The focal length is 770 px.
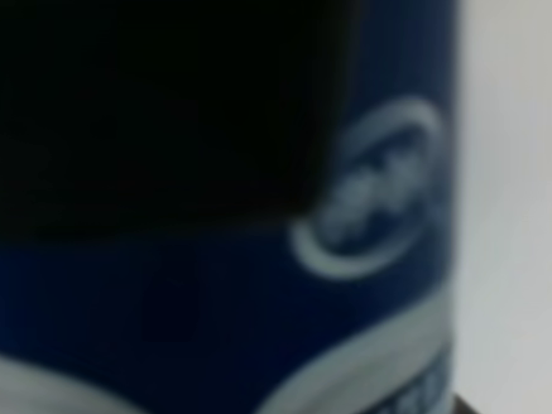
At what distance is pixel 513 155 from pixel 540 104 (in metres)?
0.024

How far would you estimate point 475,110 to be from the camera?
12.83 inches

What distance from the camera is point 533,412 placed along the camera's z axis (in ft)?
1.011

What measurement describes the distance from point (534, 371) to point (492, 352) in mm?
19

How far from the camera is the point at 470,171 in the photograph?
0.327 meters

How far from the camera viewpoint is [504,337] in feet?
1.033

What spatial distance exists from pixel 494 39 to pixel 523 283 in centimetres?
10.1

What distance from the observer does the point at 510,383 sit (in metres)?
0.310

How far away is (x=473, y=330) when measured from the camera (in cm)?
31.4

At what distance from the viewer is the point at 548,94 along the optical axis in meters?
0.326

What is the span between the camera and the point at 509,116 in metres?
0.326

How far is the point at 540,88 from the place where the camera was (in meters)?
0.326

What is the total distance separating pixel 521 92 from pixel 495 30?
27mm

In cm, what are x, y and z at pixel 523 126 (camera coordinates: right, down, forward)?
(10.3, -3.3, 32.7)

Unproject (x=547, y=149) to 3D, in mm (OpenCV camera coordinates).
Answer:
(114, -24, 328)

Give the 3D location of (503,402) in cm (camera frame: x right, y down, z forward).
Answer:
(9.2, 7.9, 30.8)
